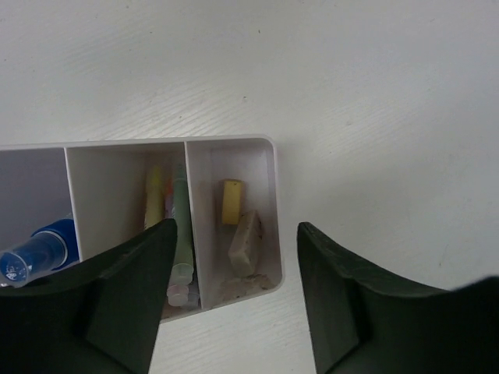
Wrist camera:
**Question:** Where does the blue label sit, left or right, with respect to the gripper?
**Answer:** For the blue label, it's left.

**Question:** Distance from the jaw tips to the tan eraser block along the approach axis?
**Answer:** 1.8 centimetres from the fingertips.

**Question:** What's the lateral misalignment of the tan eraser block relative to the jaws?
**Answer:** Roughly 0.5 centimetres to the right for the tan eraser block.

